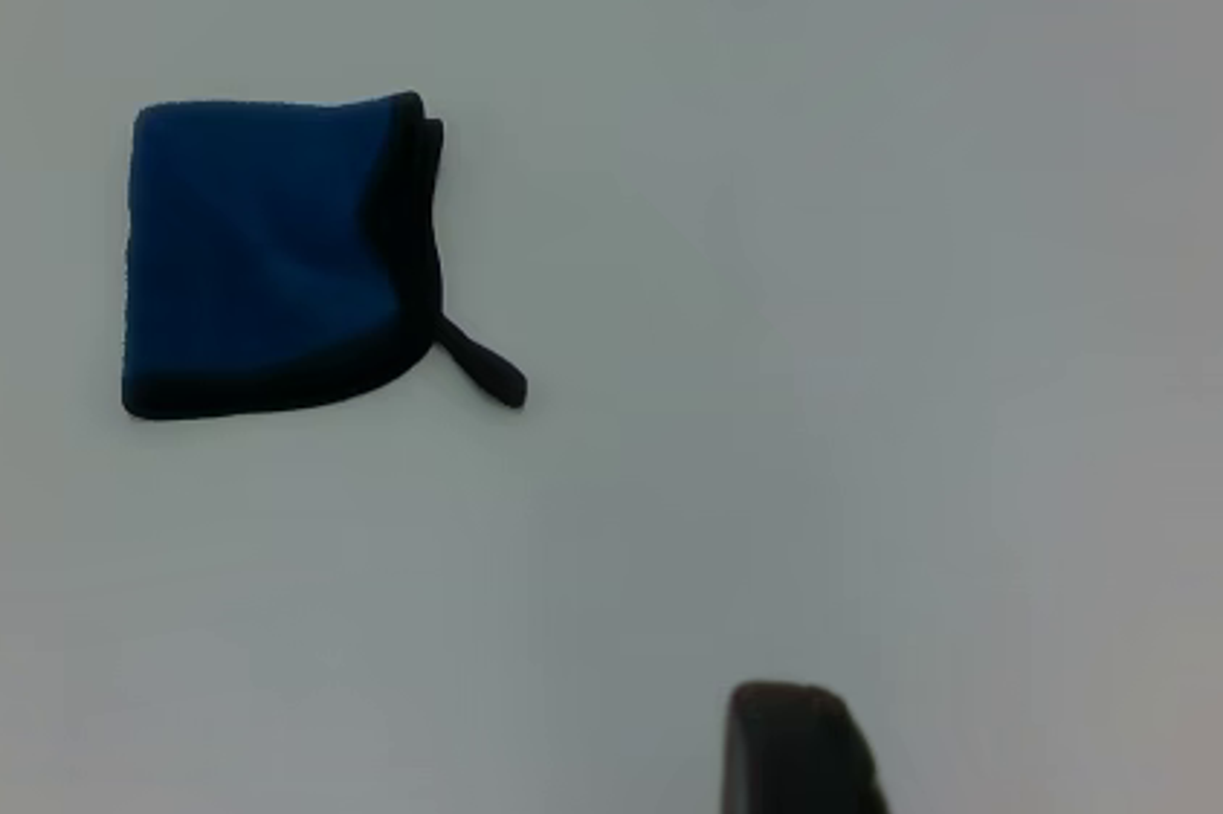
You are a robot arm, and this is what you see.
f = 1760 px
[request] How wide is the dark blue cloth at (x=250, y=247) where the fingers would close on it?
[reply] 3.2 in or so.
